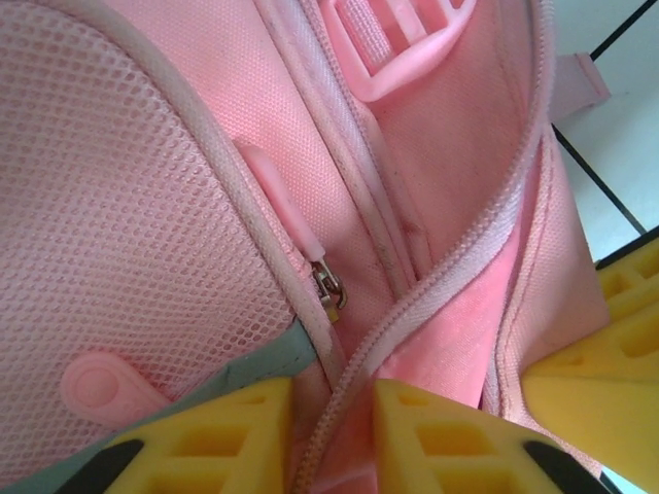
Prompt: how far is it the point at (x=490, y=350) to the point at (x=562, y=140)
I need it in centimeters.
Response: 14.9

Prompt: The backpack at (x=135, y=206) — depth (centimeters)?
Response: 8.1

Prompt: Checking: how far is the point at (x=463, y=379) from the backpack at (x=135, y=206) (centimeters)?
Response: 8.3

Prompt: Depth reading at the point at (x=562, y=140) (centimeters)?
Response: 19.9

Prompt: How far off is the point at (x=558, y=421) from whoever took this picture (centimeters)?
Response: 9.4

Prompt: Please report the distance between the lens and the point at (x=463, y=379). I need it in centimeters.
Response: 9.7

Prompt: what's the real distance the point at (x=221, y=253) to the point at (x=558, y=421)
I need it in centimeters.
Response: 8.6

